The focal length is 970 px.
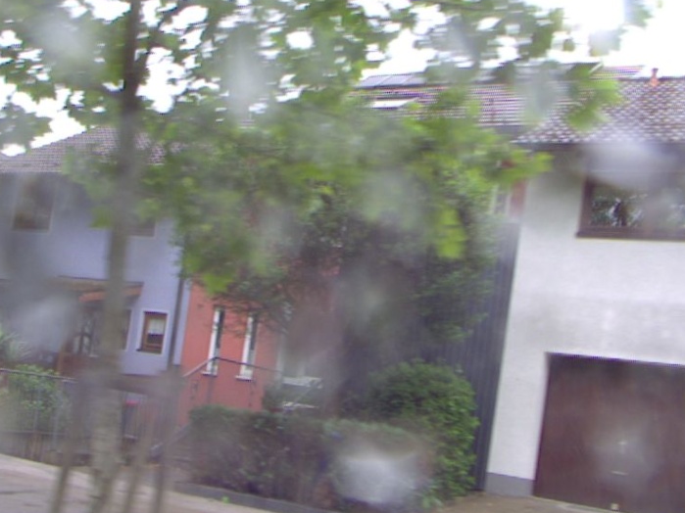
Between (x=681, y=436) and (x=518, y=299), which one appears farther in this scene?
(x=518, y=299)

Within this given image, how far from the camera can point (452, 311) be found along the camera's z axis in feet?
43.6

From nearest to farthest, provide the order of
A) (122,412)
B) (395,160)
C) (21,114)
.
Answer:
(122,412) < (395,160) < (21,114)

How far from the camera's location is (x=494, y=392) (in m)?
14.9

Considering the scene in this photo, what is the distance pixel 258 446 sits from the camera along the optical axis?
40.2 ft

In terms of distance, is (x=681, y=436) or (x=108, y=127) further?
(x=681, y=436)

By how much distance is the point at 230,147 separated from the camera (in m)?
6.91

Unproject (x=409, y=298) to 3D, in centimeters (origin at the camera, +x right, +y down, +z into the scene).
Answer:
(85, 54, 1265)

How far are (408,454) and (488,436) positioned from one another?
3.06m

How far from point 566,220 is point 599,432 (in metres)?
3.09

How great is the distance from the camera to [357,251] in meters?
14.2

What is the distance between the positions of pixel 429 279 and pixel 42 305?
1523 cm

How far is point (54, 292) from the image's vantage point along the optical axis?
20.2 meters

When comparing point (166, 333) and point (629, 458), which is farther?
point (166, 333)

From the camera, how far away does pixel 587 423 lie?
1458cm

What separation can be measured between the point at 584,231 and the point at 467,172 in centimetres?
966

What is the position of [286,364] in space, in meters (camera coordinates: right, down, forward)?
(-1.14, 2.13, 19.54)

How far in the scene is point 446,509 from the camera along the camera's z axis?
13157mm

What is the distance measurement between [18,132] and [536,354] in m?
9.72

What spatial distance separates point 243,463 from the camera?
40.3ft

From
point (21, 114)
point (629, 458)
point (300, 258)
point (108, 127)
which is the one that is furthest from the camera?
point (629, 458)

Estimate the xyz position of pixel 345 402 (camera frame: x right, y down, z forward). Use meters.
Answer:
(0.04, 2.27, 15.36)

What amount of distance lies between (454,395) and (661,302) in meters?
3.18
